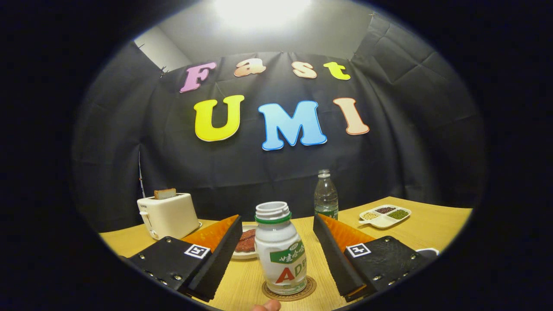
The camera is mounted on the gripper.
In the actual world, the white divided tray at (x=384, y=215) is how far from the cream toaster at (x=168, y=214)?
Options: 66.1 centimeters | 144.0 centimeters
66.1 centimeters
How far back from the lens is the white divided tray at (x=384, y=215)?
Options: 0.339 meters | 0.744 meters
0.339 meters
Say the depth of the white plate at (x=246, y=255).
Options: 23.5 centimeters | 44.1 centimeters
23.5 centimeters
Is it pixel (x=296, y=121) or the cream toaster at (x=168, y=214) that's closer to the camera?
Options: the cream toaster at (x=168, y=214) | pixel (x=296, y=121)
the cream toaster at (x=168, y=214)
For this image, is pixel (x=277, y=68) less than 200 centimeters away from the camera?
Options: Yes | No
Yes
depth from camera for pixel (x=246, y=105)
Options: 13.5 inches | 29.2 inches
29.2 inches
